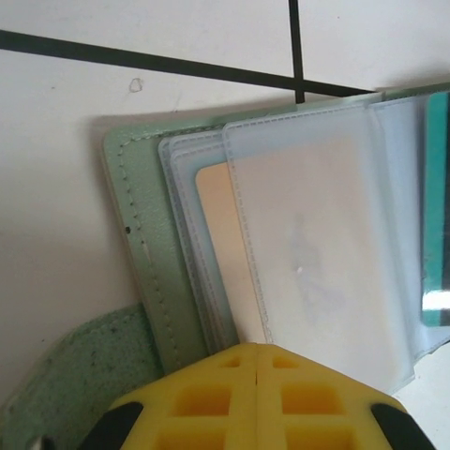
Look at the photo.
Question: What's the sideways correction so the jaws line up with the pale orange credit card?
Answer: Left: 1.0 centimetres.

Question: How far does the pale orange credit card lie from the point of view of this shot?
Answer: ~9.0 centimetres.

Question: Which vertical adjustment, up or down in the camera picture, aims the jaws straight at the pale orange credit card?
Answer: Up.

